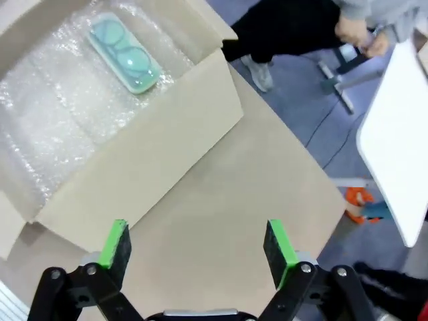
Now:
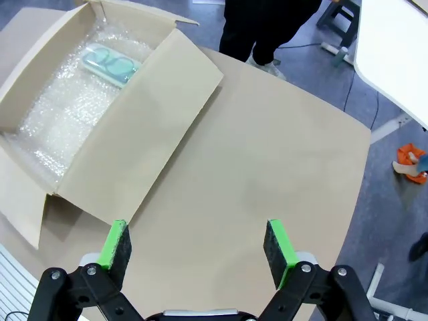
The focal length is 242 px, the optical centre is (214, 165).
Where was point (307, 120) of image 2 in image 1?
[300, 181]
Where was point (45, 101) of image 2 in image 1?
[31, 66]
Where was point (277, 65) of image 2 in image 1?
[270, 66]
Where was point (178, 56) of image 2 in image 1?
[211, 85]
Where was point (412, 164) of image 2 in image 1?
[357, 205]
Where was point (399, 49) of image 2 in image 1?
[399, 124]
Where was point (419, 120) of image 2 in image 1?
[388, 199]
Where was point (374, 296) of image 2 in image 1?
hidden
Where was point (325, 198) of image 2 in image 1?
hidden
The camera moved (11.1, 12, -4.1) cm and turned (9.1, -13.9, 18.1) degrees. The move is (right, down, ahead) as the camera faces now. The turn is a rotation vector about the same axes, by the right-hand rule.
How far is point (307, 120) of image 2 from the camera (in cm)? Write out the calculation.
Same point in image 1: (300, 181)
Lens distortion: too large to triangulate
Depth: about 45.6 cm
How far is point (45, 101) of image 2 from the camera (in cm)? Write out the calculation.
Same point in image 1: (31, 66)
Lens distortion: too large to triangulate
Depth: about 42.6 cm
